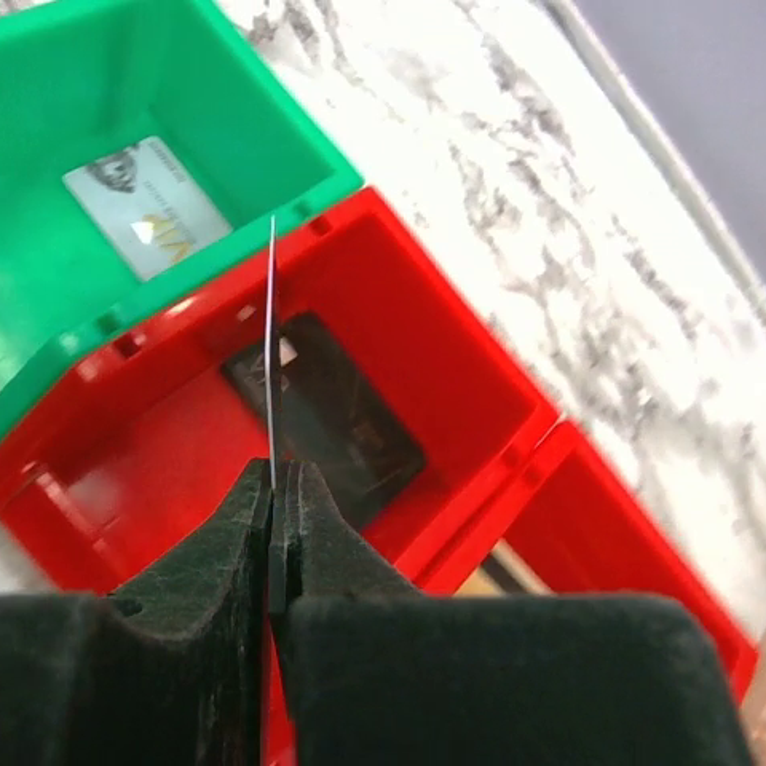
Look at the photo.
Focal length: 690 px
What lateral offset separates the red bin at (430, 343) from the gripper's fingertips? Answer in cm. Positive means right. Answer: 5.6
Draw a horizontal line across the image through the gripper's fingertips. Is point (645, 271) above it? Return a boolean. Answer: true
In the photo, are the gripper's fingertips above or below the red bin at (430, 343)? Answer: below
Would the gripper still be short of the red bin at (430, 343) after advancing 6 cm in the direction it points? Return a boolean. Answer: true
